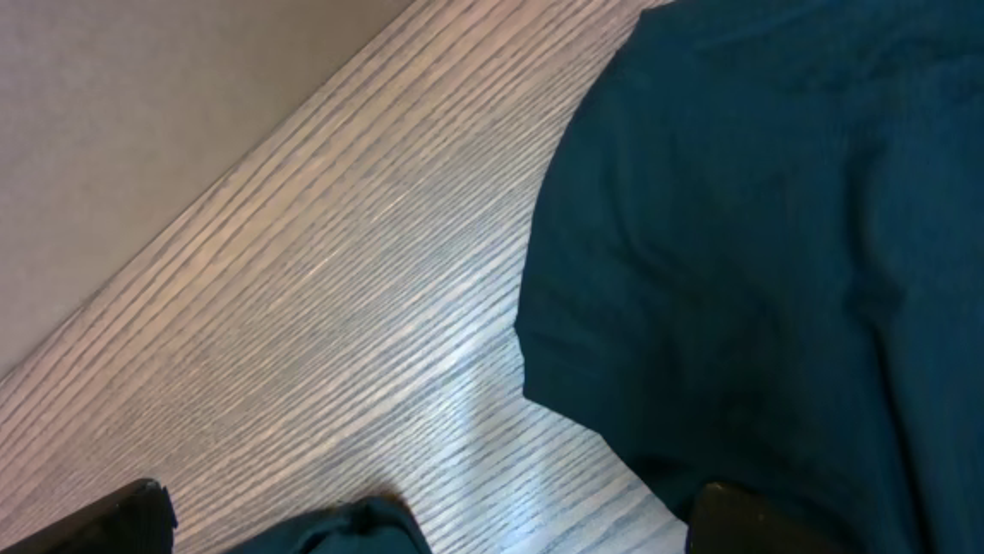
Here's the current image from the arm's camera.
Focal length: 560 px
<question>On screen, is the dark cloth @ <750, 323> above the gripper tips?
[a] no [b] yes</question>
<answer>b</answer>
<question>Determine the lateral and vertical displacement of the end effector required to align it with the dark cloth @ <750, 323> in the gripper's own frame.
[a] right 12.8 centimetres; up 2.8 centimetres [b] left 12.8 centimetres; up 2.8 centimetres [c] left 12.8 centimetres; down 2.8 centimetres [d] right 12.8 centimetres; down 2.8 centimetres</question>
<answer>d</answer>
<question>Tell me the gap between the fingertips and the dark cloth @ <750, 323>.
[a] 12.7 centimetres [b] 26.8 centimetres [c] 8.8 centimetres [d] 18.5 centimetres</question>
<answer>d</answer>
